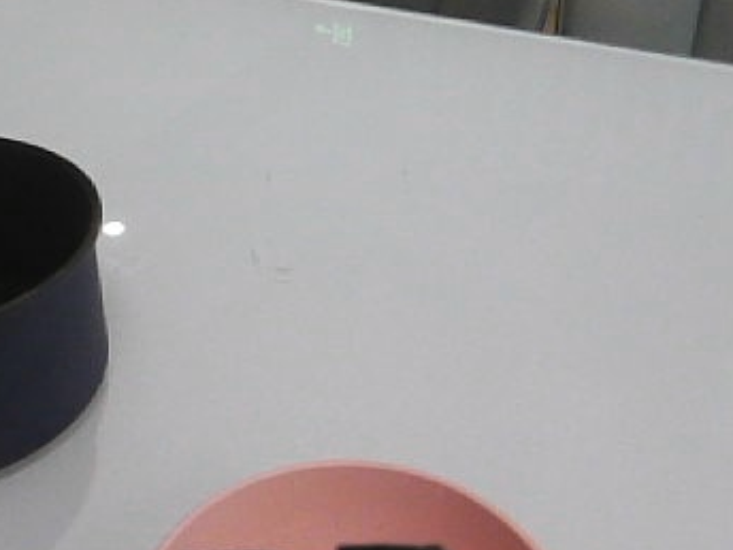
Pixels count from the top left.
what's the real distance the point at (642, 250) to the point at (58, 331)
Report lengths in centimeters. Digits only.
33.8
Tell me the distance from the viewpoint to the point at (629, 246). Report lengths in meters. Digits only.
0.610
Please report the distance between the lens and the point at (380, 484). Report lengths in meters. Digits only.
0.376
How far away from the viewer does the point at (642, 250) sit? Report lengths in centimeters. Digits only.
60.6
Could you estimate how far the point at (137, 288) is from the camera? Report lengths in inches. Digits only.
21.7
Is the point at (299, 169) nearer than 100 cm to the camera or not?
Yes.
